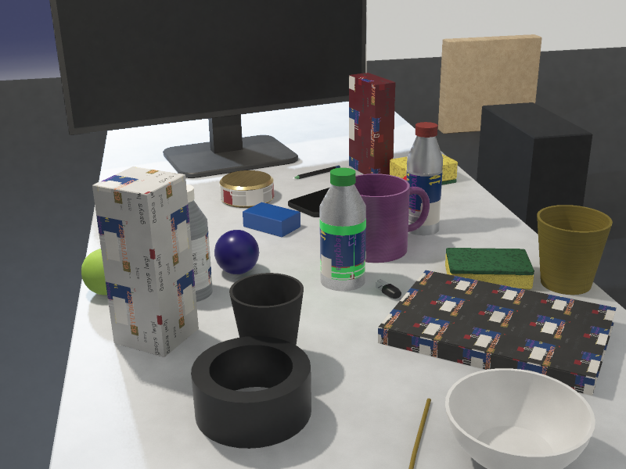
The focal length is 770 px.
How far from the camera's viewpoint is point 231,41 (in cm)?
134.3

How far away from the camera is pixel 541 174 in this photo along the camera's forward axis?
2.44 m

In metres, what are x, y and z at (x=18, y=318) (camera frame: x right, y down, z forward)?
(-0.827, 0.236, 2.170)

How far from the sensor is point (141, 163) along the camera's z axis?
140.2cm

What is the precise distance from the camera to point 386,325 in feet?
2.70

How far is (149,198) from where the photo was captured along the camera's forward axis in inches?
29.13

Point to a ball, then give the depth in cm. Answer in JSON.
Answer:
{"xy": [236, 252], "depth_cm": 95.0}

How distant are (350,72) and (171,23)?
35.1 cm

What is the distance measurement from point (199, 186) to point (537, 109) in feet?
5.75

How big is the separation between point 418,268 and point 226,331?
0.903 feet

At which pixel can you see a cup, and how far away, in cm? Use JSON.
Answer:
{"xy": [266, 295], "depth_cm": 81.1}

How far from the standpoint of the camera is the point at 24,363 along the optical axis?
1.96 meters

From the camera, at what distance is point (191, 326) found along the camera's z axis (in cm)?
84.5

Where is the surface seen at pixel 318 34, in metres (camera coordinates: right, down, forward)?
(0.009, -0.364, 1.403)

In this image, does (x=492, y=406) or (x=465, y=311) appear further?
(x=465, y=311)

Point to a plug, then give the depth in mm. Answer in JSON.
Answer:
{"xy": [388, 289], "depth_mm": 918}

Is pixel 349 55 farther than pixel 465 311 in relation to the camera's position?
Yes

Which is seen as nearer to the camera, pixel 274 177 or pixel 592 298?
pixel 592 298

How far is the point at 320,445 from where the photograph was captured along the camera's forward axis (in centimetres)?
67.5

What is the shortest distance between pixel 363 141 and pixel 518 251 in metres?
0.42
